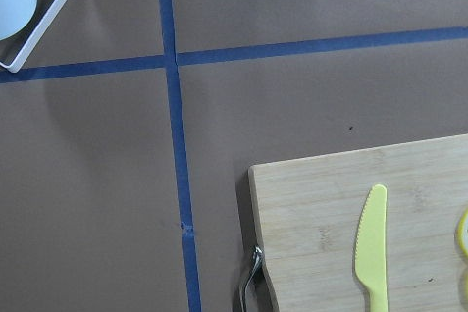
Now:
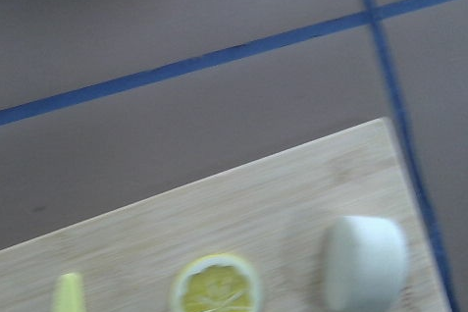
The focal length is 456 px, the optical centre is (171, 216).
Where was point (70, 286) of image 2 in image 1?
[377, 196]
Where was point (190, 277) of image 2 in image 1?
out of view
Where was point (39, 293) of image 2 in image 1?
[352, 196]
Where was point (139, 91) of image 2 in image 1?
[456, 45]
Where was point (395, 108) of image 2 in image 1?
out of view
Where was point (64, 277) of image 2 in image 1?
[374, 187]
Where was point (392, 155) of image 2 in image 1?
out of view
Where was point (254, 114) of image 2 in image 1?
out of view
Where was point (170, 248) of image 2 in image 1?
[466, 181]
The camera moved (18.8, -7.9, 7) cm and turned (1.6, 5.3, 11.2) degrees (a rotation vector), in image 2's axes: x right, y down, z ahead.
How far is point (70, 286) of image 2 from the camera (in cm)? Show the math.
Match in image 1: (377, 196)
Lens distortion: small
With the camera's turn undone = (377, 196) rotated by (-1.6, -5.3, -11.2) degrees = (322, 175)
Parallax in x = 322 - 70 = 252 px
Pixels from centre = 322 - 171 = 151 px
Depth = (focal length · move right - pixels from centre · move ahead) / parallax = (456 · 18.8 - 151 · 7) / 252 = (8572.8 - 1057) / 252 = 7515.8 / 252 = 29.8 cm
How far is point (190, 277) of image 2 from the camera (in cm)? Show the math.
Match in image 1: out of view, so can't triangulate
Depth by eye ≈ 30.4 cm
